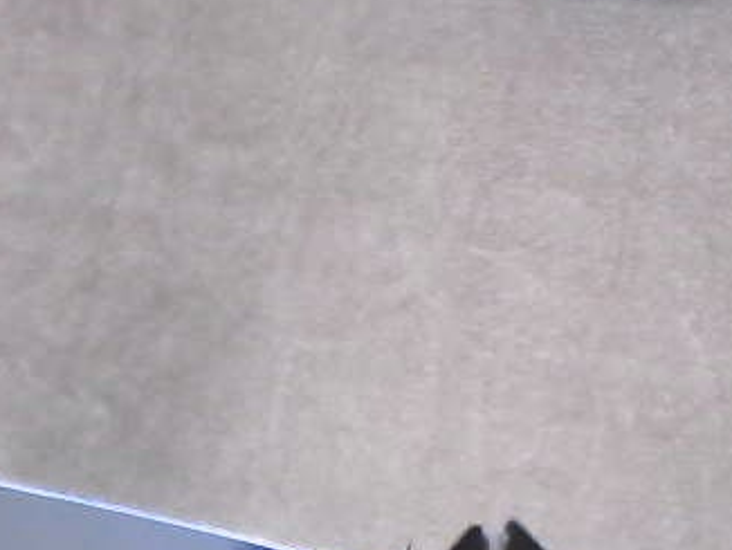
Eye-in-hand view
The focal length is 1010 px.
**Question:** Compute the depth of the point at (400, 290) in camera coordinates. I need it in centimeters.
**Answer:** Approx. 35.4 cm

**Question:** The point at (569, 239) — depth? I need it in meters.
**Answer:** Approx. 0.334 m

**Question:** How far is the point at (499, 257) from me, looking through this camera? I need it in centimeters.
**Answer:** Approx. 34.2 cm

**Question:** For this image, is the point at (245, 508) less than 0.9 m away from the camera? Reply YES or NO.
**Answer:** YES

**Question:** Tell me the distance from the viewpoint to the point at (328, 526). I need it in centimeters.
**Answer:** Approx. 34.7 cm

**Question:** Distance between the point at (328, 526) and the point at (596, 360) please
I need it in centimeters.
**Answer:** Approx. 10.9 cm

